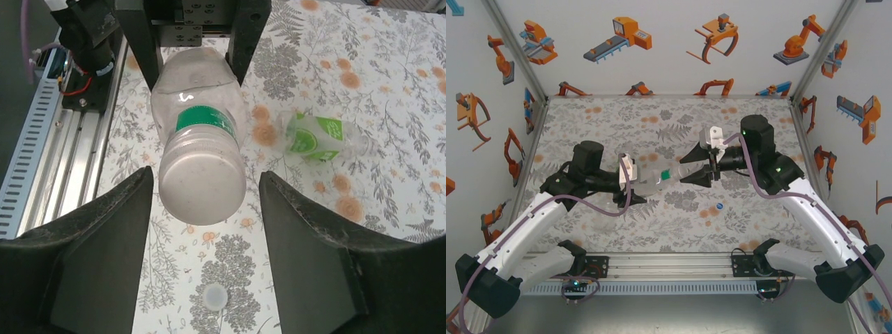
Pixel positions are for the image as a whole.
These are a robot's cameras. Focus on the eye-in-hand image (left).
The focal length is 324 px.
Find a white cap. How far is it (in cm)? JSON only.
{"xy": [213, 296], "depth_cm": 41.5}
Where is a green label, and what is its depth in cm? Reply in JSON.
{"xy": [318, 137], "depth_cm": 48.2}
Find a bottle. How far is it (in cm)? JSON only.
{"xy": [196, 137], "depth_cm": 14.7}
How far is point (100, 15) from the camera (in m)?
0.465
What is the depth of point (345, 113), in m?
0.581
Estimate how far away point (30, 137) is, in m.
0.498
